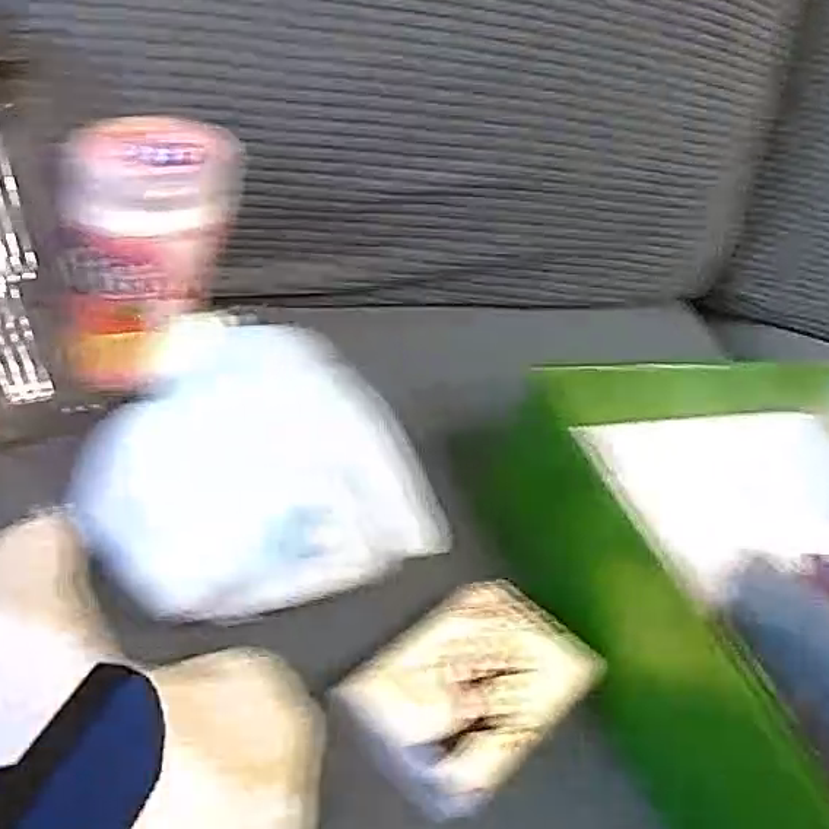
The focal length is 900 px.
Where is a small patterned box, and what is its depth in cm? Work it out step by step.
Location: (472, 689)
Opposite edges: (407, 631), (530, 754)
Apparent size = √((530 - 407)² + (754 - 631)²) = 174 px
Actual size ≈ 5.7 cm
Depth = focal length · actual size / apparent size = 900 · 5.7 / 174 = 29.5 cm
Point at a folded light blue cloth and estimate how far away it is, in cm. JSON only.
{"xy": [266, 469], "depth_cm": 26.2}
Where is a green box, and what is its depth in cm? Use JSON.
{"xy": [661, 631], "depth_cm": 28.6}
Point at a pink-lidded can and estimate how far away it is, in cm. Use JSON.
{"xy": [143, 243], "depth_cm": 31.2}
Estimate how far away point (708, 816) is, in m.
0.272
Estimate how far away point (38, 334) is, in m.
0.315
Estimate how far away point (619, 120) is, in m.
0.453
